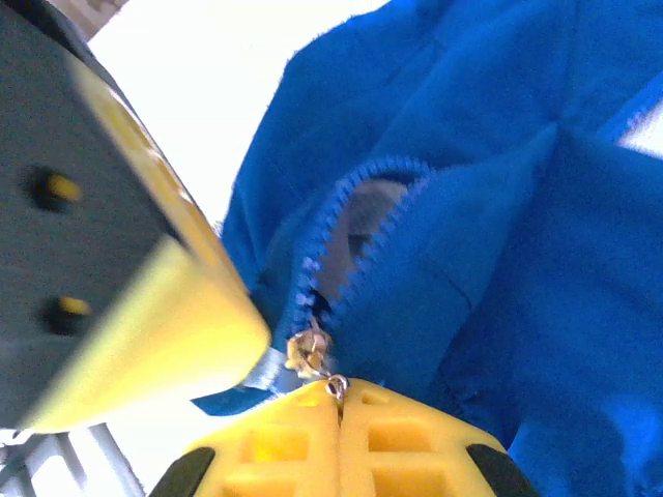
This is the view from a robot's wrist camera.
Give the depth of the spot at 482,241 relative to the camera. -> Roughly 10.9 centimeters.
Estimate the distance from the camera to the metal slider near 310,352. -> Maybe 8.6 centimeters.
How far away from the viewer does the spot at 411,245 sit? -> The depth is 10.1 centimeters.
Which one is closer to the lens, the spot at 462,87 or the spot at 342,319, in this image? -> The spot at 342,319.
